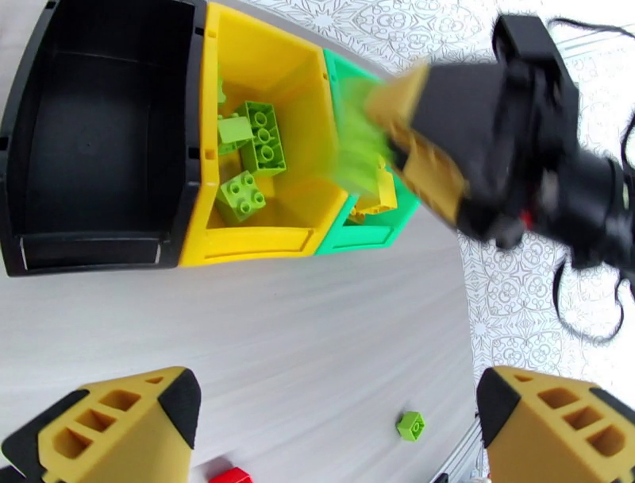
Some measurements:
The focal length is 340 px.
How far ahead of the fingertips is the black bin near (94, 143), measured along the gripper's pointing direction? 13.5 cm.
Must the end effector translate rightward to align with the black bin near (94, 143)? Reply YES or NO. NO.
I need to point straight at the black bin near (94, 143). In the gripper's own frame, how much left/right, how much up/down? 16.5 cm to the left and 5.7 cm up.
